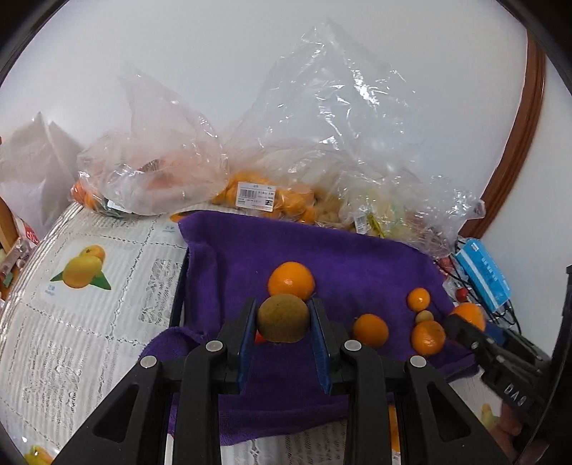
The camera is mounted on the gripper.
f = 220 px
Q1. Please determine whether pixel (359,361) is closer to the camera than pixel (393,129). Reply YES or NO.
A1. YES

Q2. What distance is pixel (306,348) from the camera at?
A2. It's about 17.8 cm away.

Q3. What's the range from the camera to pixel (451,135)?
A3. Roughly 33.5 cm.

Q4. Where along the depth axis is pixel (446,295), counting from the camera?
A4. Approximately 23.8 cm.

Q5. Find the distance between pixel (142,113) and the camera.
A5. That's 15.5 cm.

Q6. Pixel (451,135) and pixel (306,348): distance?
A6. Straight line: 52.2 cm.

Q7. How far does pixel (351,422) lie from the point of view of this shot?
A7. Roughly 4.7 cm.

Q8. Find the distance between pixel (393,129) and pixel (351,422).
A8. That's roughly 34.1 cm.

